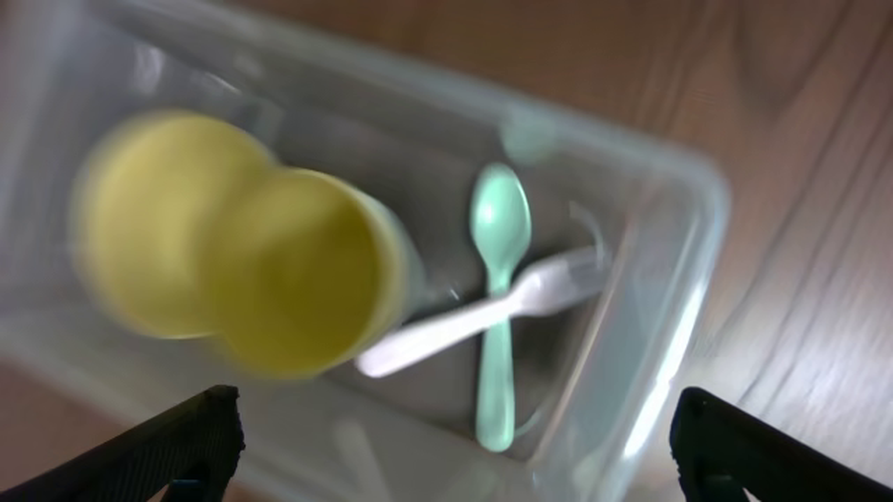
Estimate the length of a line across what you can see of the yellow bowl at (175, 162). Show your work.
True span ≈ 12.3 cm
Opposite edges: (123, 322), (197, 114)
Span in the image = √((197 − 123)² + (322 − 114)²) = 221 px
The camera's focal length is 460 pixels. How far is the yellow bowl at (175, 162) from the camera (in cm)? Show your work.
Depth = focal length × true span / span in the image = 460 × 12.3 / 221 = 25.6 cm
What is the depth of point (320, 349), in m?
0.177
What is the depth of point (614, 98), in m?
0.279
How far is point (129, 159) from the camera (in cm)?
26.4
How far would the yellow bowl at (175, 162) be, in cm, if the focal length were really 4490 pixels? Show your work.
Depth = focal length × true span / span in the image = 4490 × 12.3 / 221 = 249.9 cm
